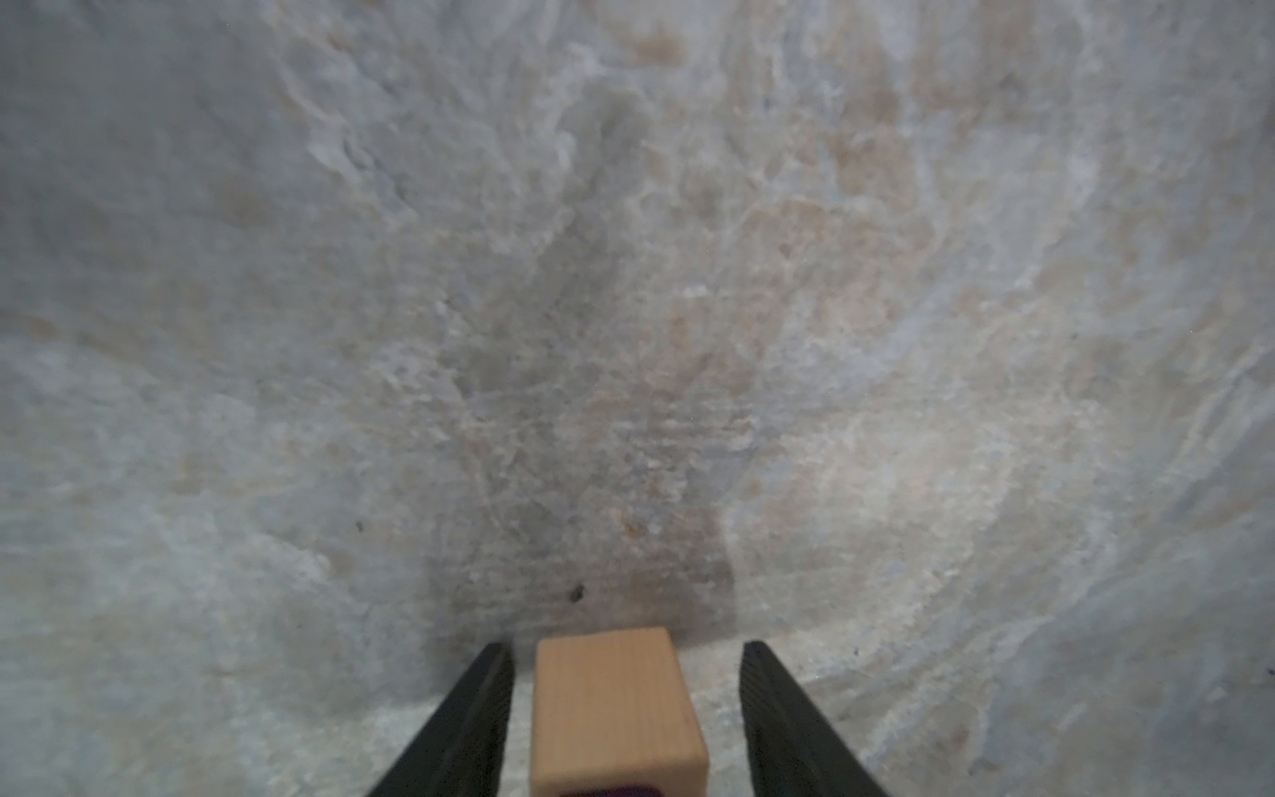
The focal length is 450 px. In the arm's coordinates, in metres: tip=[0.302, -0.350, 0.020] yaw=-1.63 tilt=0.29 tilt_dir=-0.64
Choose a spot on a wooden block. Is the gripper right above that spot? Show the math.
Wooden block: pixel (617, 734)
Where the gripper would land: (628, 659)
Gap right in the picture: about -0.005 m
Gap up in the picture: about 0.002 m
Picture right, in the arm's axes = (cos(yaw), sin(yaw)) = (cos(-1.63), sin(-1.63)) = (-0.059, -0.998)
Picture up, in the arm's axes = (-sin(yaw), cos(yaw)) = (0.998, -0.059)
Move = gap right * picture right + gap up * picture up = -0.005 * (-0.059, -0.998) + 0.002 * (0.998, -0.059) = (0.002, 0.005) m
New position = tip + move = (0.302, -0.350) + (0.002, 0.005) = (0.304, -0.345) m
Length of the move = sqrt(0.002^2 + 0.005^2) = 0.005 m
Lined up (within 0.02 m)? 0.005 < 0.02, so yes
